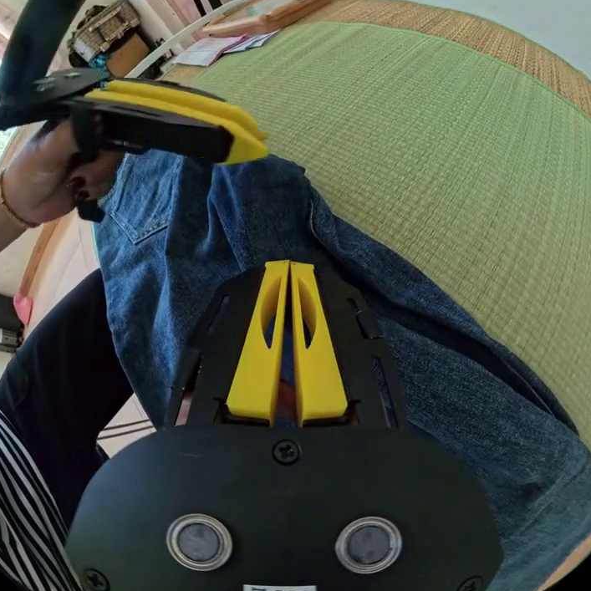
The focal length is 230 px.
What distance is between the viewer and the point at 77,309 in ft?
1.256

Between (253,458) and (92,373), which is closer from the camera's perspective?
(253,458)

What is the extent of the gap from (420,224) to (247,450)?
307mm

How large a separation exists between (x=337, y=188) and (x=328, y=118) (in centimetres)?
16.3

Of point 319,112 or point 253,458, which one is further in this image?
point 319,112

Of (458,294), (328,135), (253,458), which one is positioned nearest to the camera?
(253,458)

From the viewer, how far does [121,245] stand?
1.283ft

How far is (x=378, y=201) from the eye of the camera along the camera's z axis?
292mm

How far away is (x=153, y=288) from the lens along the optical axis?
13.27 inches

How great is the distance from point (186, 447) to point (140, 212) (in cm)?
48.9

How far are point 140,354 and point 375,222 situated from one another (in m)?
0.387

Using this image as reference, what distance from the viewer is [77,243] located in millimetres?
1963

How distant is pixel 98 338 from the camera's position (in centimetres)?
39.6

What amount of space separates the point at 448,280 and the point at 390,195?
0.137 metres

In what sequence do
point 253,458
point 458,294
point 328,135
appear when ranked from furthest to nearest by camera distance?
1. point 328,135
2. point 458,294
3. point 253,458

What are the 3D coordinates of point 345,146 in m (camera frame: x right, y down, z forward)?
(0.083, -0.236, 0.324)

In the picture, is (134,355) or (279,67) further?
(279,67)

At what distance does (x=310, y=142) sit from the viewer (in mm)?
344

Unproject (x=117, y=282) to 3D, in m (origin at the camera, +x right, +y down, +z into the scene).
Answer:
(-0.332, -0.018, 0.361)

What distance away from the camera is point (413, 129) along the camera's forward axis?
29.1 centimetres

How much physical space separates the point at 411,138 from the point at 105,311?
684 millimetres

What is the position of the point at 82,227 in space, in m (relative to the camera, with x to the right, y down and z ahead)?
(-2.551, -0.745, 2.008)

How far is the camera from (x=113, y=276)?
0.373 m
